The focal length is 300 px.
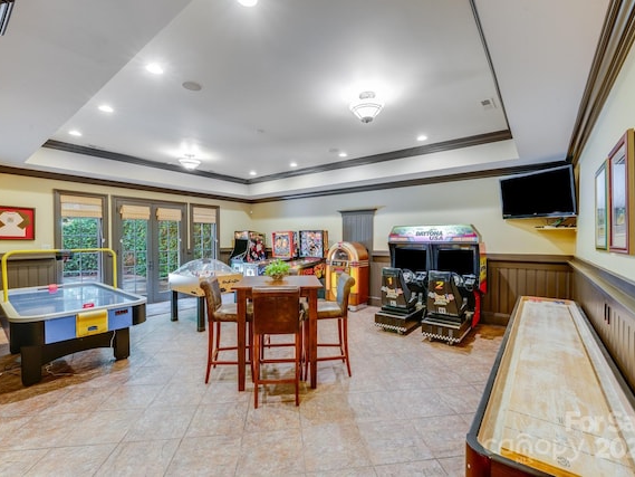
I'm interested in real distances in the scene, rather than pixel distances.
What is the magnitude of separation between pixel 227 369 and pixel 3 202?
4.74 m

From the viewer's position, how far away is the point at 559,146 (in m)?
3.66

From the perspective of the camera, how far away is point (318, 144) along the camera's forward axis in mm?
4907

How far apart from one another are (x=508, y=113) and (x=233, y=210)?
22.8 feet

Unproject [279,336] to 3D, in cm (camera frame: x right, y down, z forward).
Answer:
(-56, 147, 444)

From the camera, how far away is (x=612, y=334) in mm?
1840

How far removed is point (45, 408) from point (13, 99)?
268cm

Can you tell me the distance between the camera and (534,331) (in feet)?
7.18

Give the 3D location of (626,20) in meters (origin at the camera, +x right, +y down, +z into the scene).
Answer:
(1.51, -1.06, 1.41)

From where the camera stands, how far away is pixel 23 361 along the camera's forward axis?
2990 mm

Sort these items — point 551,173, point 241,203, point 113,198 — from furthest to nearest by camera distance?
1. point 241,203
2. point 113,198
3. point 551,173

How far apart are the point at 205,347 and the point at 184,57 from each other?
3.35 metres

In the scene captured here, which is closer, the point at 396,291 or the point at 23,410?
the point at 23,410

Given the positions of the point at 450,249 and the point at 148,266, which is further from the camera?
the point at 148,266

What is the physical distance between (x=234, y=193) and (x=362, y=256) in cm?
371

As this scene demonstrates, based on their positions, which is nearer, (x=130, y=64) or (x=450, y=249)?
(x=130, y=64)

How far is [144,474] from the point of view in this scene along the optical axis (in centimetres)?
189

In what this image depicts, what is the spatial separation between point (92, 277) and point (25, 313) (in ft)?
10.0

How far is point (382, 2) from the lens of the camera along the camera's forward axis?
1.91m

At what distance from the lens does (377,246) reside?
6.33 metres

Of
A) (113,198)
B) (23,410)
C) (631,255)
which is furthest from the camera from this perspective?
(113,198)

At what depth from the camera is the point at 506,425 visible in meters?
1.08

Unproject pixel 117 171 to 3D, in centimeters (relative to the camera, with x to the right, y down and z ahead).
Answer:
(-368, -123, 555)
